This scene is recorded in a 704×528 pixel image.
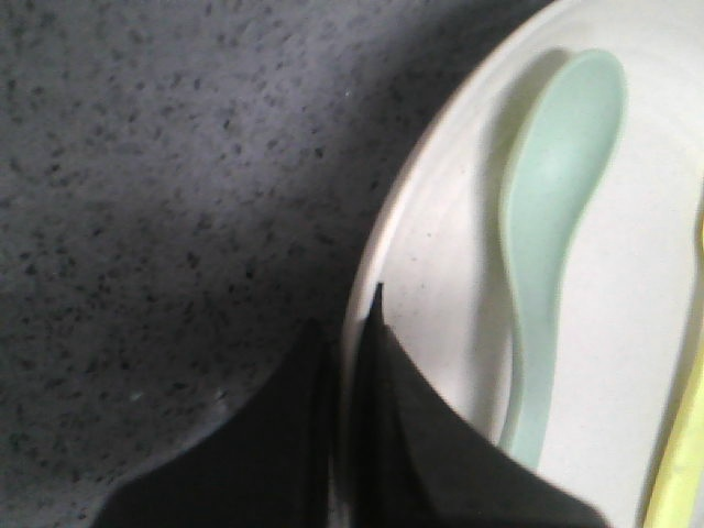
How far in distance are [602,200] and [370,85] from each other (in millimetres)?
88

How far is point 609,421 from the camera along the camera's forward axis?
0.20m

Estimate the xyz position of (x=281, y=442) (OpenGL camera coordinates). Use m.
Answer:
(-0.010, -0.027, -0.073)

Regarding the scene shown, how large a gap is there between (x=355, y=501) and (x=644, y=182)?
0.491ft

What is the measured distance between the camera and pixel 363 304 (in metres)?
0.12

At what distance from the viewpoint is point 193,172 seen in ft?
0.47

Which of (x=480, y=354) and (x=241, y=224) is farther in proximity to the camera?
(x=480, y=354)

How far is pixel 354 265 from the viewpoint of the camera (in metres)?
0.16

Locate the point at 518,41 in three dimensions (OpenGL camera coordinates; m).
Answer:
(0.044, 0.053, -0.146)

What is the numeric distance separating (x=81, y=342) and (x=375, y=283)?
0.07 metres

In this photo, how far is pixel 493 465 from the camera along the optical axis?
0.229 feet

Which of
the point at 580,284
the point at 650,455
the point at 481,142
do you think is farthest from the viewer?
the point at 650,455

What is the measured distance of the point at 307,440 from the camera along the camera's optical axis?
0.240 ft

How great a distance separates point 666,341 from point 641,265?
0.04 m

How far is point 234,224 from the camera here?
148 mm

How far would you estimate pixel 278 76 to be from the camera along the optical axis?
0.15 m

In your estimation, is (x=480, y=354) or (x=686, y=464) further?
(x=686, y=464)

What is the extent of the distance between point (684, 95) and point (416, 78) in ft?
0.31

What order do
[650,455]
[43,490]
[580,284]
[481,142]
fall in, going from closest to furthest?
1. [43,490]
2. [481,142]
3. [580,284]
4. [650,455]

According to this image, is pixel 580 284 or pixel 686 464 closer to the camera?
pixel 580 284

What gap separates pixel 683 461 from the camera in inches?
8.43

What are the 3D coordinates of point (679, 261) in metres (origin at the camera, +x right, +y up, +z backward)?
(0.122, -0.008, -0.204)

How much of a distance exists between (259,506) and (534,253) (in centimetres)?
13.5
